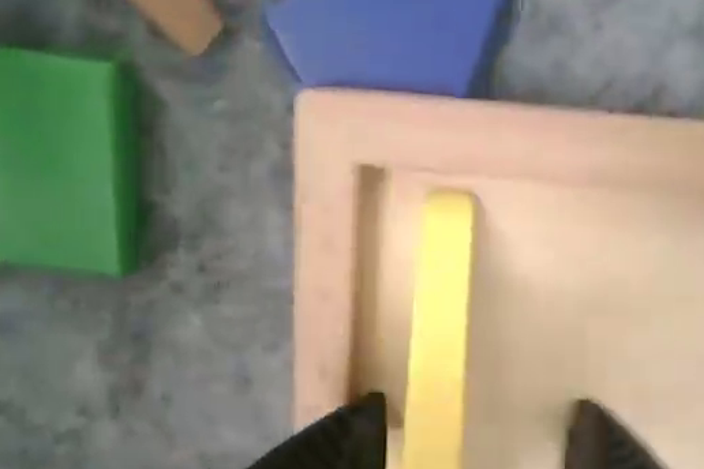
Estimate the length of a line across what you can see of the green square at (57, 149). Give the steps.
Physical size ≈ 3.9 cm
Edge pixels: (57, 56), (57, 267)
Size in the image = 267 - 56 = 211 px
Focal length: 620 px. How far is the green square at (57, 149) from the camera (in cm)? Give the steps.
Depth = focal length × physical size / size in the image = 620 × 3.9 / 211 = 11.5 cm
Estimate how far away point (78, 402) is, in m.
0.145
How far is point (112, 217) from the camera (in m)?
0.119
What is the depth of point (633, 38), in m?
0.115
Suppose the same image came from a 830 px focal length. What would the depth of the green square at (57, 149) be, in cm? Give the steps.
Depth = focal length × physical size / size in the image = 830 × 3.9 / 211 = 15.3 cm
